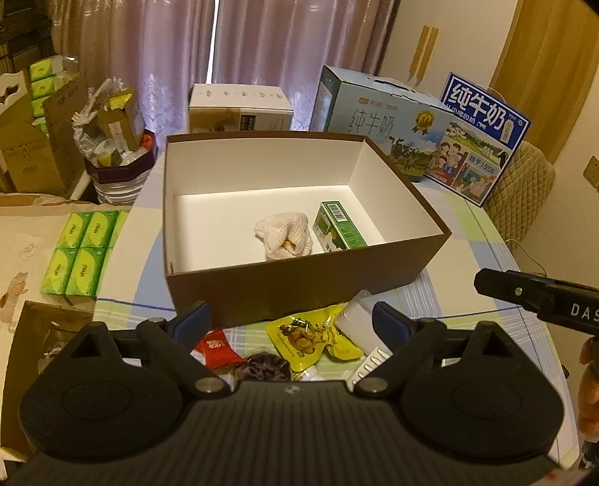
Of the surface at (363, 116) and the surface at (109, 309), the more remote from the camera is the surface at (363, 116).
The distance between the lens and the surface at (517, 121) is 0.44 m.
From the look of it, the surface at (465, 113) is 0.51 m from the camera.
A straight line from the surface at (109, 309) to the surface at (465, 113) would be 0.76 m long.
The distance from the camera to the surface at (467, 242) exceeds that to the surface at (475, 311) by 0.12 m.
The surface at (407, 119) and the surface at (363, 116) are 0.10 m apart.
